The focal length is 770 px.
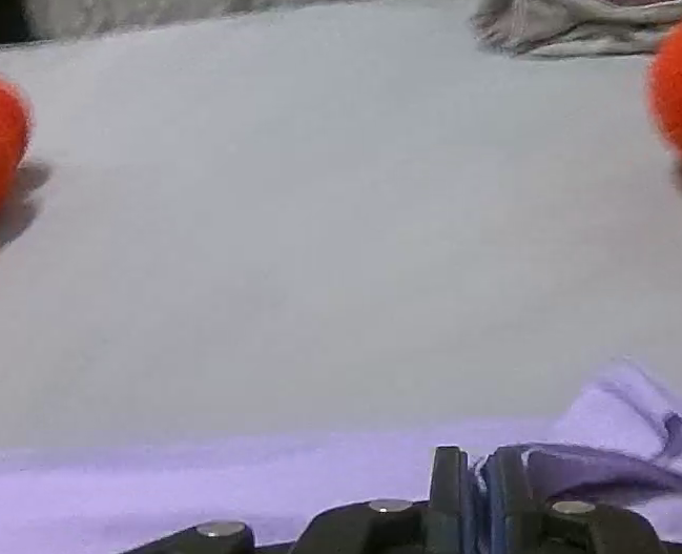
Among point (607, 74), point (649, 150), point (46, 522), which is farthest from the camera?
point (607, 74)

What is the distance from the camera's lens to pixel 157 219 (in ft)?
1.580

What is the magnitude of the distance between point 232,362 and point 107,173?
318mm

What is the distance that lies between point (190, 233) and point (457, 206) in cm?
15.4

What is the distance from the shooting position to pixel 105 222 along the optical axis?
49.1 cm

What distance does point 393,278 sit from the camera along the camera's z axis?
1.190ft

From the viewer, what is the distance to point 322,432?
0.268m

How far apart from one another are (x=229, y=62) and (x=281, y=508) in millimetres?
738

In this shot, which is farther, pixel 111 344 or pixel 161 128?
pixel 161 128

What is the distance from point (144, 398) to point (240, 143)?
0.327 metres

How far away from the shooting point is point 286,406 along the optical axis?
286 millimetres

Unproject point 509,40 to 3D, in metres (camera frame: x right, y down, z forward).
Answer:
(0.164, -0.238, 0.747)

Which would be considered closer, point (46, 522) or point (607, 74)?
point (46, 522)

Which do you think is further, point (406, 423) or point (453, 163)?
point (453, 163)

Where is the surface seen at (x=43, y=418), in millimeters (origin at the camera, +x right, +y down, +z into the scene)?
(-124, 57, 303)

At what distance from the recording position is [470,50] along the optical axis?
778 mm

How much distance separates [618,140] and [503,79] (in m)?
0.199

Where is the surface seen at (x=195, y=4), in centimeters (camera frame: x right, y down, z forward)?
(-46.6, -83.1, 229.1)

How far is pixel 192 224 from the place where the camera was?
463 mm

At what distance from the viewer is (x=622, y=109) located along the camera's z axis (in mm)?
541

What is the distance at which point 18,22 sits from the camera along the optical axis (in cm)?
245.4

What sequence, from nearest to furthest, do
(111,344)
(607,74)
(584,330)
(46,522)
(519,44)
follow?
(46,522) < (584,330) < (111,344) < (607,74) < (519,44)

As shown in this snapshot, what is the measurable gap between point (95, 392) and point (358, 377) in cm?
11.2
